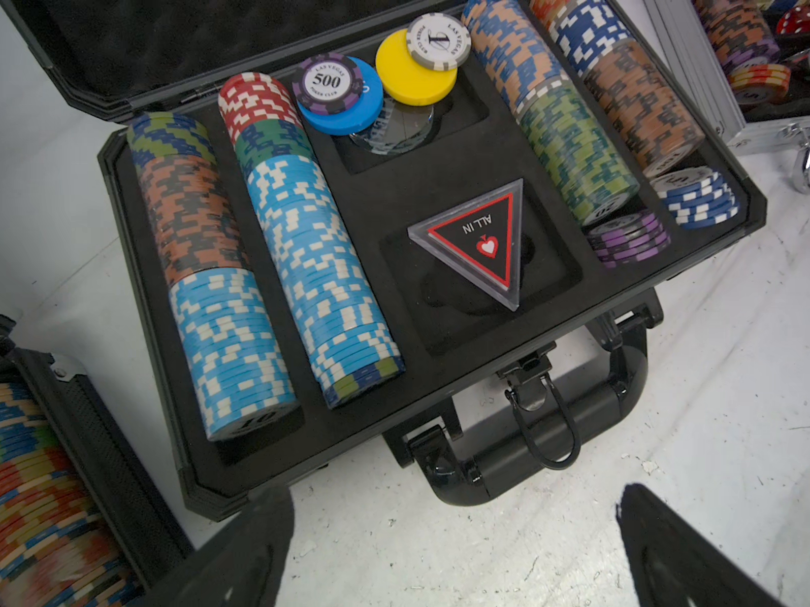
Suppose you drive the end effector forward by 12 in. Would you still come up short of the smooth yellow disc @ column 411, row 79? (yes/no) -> no
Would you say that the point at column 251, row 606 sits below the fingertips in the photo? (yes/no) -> Yes.
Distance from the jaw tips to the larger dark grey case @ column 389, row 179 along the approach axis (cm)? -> The fingertips would draw even with the larger dark grey case @ column 389, row 179 after a forward move of 13.7 cm.
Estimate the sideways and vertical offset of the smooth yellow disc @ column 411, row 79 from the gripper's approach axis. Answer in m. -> To line the gripper up with the smooth yellow disc @ column 411, row 79 in its own frame, it should move 0.018 m left and 0.108 m up.
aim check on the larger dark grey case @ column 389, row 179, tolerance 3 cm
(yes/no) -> no
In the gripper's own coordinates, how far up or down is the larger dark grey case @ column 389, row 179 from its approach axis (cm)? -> The up/down offset of the larger dark grey case @ column 389, row 179 from the tool axis, in the gripper frame, is 6.1 cm up.
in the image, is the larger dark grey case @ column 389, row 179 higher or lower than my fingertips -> The larger dark grey case @ column 389, row 179 is higher in the image.
